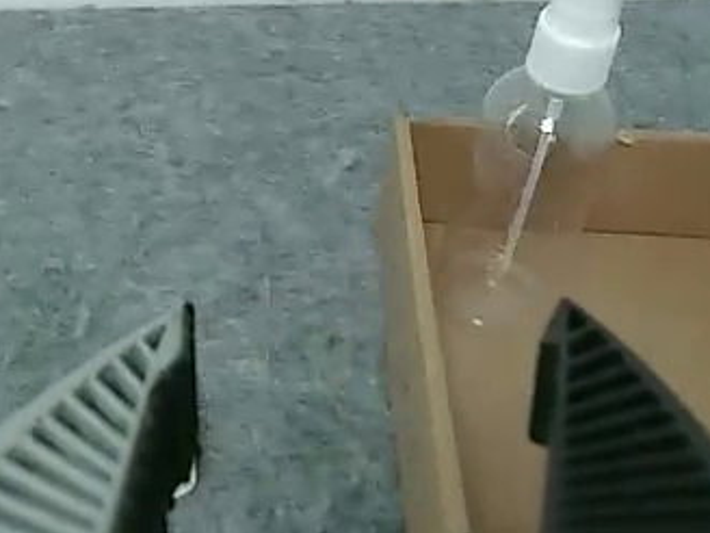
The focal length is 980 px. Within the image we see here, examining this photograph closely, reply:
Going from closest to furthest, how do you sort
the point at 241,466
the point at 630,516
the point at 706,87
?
the point at 630,516, the point at 241,466, the point at 706,87

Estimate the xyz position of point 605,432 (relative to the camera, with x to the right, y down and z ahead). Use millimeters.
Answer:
(26, 17, 104)

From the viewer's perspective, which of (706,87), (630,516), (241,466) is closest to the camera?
(630,516)

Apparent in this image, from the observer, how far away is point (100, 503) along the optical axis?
0.094 m

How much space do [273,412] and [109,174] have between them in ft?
0.486

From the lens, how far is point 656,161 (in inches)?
16.35

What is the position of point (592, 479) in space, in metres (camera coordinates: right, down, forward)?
(0.023, 0.020, 0.098)

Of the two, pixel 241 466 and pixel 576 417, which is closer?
pixel 576 417

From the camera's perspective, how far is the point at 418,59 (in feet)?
1.734

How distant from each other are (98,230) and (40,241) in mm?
25

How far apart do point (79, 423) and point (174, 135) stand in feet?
1.261

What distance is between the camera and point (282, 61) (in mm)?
521

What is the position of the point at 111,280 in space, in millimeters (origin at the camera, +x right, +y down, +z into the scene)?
(-104, 6, 414)

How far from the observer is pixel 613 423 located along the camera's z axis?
10.5cm

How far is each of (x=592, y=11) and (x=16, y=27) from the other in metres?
0.335

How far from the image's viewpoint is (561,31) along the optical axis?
1.023 ft

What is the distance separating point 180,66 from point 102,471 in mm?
436

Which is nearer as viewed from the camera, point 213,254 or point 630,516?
point 630,516

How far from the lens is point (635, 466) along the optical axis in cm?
9.9

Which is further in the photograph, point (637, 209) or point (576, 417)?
point (637, 209)

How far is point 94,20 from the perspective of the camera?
0.522 meters

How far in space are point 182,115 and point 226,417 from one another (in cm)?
17.5

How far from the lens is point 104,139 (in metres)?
0.466
